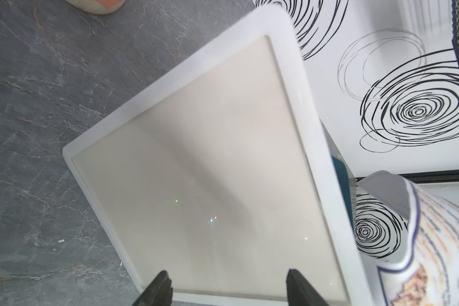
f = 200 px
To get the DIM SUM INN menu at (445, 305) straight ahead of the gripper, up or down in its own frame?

Down.

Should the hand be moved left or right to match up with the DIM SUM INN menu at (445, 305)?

Right.

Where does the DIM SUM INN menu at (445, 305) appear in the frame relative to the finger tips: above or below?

Below.

